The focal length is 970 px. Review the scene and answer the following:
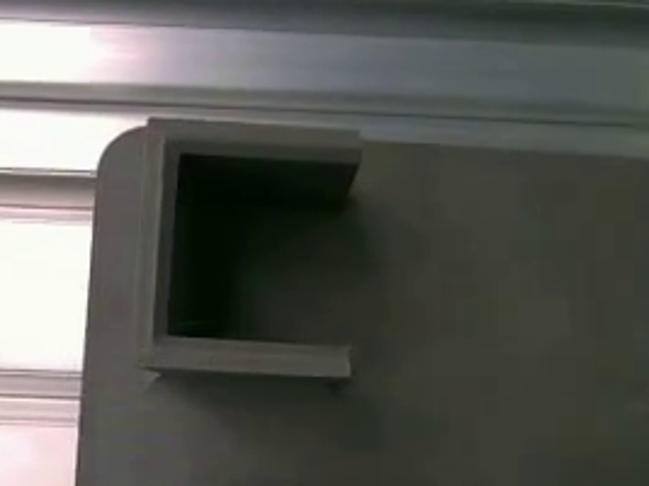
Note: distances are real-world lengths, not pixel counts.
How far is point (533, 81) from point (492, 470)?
3.12 inches

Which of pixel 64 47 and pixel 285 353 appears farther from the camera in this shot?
pixel 64 47

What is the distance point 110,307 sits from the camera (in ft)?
0.600

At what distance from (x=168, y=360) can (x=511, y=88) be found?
0.098 metres

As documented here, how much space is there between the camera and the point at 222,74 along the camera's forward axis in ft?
0.652

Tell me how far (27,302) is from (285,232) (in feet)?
0.174

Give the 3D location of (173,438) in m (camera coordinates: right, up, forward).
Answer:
(-0.028, -0.037, 0.179)

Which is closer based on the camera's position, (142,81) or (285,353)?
(285,353)

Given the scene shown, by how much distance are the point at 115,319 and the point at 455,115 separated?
0.080 m

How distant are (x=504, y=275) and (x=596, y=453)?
0.126 feet

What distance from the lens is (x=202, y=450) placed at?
17.9 centimetres

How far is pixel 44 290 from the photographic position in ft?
0.620

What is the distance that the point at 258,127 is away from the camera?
0.497 feet

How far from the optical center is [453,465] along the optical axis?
182mm

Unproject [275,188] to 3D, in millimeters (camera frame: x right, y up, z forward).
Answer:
(-9, 9, 169)

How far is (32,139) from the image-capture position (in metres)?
0.194

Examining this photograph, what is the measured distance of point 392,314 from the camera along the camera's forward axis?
0.185 metres

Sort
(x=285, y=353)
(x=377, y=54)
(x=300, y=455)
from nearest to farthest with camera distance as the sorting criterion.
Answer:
1. (x=285, y=353)
2. (x=300, y=455)
3. (x=377, y=54)

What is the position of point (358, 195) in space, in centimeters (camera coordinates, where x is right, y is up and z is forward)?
(0.6, 0.9, 18.9)

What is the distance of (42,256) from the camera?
0.190 meters

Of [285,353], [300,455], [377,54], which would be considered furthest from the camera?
[377,54]

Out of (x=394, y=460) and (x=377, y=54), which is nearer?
(x=394, y=460)

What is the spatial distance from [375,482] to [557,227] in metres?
0.061
